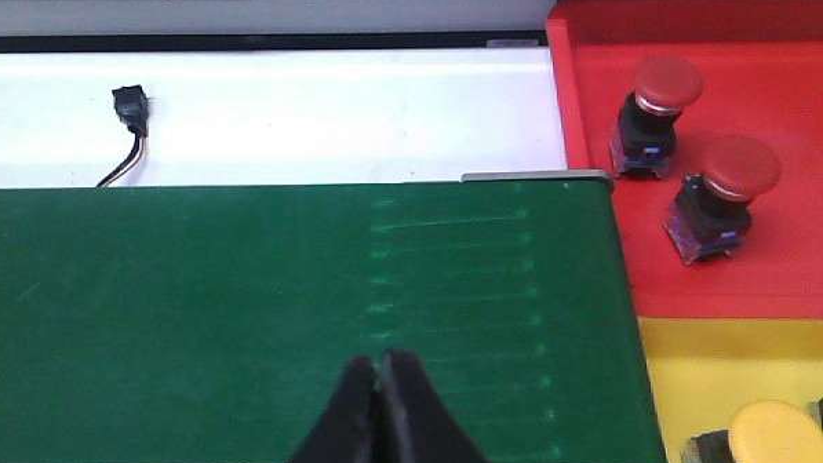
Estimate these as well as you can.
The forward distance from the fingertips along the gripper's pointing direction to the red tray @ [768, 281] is 25.7 cm.
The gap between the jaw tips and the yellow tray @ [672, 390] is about 29.4 cm.
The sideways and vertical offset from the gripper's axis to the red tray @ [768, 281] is 21.8 cm right and 9.7 cm down.
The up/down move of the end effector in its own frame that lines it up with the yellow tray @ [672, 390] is 13.9 cm down.
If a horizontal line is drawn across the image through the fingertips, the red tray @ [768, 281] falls above it.
